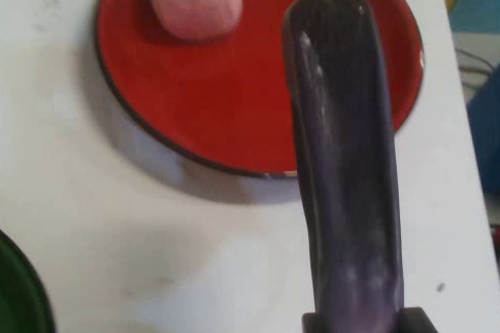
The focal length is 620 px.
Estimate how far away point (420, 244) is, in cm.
45.0
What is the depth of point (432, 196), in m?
0.469
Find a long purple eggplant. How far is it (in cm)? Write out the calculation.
Position in the image: (332, 51)
Endpoints: (308, 223), (398, 213)
Size in pixels = sqrt((398 - 308)^2 + (223 - 213)^2) = 91 px
Real size ≈ 2.7 cm
Distance = focal length * real size / size in pixels = 620 * 2.7 / 91 = 18.4 cm
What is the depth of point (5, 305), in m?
0.368
